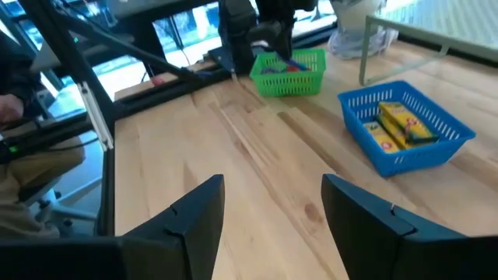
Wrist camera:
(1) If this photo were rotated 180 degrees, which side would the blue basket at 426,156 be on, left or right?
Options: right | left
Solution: left
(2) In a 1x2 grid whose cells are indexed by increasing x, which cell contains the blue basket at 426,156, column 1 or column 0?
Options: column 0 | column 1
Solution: column 1
